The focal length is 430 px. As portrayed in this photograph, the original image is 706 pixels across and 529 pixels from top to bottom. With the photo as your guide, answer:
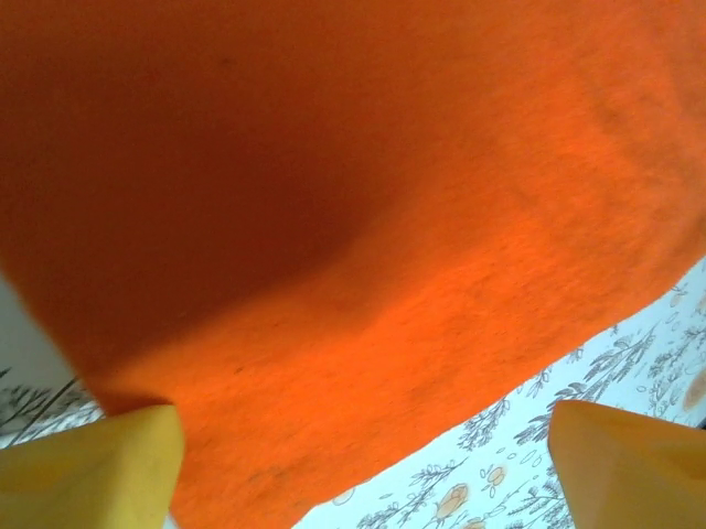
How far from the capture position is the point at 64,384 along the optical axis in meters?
0.10

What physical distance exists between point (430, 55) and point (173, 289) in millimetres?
76

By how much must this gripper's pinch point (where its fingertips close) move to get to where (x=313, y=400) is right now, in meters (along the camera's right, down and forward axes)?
(-0.013, 0.002, 0.023)

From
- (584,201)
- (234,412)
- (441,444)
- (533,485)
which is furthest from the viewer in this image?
(533,485)

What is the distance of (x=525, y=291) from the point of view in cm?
13.9

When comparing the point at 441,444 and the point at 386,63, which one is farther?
the point at 441,444

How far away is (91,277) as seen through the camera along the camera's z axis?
0.08 metres

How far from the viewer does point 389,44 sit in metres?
0.09

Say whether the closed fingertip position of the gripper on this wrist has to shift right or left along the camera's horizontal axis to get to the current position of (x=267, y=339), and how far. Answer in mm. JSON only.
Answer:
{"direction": "left", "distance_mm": 23}

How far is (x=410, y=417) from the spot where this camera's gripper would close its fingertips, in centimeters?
5.3

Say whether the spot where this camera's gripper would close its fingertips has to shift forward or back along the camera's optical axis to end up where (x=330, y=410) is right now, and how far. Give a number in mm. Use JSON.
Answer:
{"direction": "forward", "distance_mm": 28}

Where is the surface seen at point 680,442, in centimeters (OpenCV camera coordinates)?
(5.3, 2.9, 7.0)

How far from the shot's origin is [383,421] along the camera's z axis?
0.445 ft

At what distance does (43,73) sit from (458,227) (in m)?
0.09

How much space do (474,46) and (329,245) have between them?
0.188ft

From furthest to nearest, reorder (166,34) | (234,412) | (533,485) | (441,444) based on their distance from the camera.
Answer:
(533,485) → (441,444) → (234,412) → (166,34)

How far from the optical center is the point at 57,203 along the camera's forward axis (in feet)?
0.25

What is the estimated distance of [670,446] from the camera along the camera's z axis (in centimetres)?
6.9

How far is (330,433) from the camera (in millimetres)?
126

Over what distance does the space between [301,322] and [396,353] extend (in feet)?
0.11

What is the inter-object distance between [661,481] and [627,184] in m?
0.11

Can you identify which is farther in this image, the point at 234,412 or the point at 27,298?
the point at 234,412

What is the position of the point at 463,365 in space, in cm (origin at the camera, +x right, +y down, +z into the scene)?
(3.5, 3.3, 14.2)

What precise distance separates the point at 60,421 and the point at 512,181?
0.13m

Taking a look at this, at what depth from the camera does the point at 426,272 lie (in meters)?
0.12

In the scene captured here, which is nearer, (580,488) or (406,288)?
(580,488)

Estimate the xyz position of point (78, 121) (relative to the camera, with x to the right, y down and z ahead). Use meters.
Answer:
(-0.048, -0.025, 0.074)
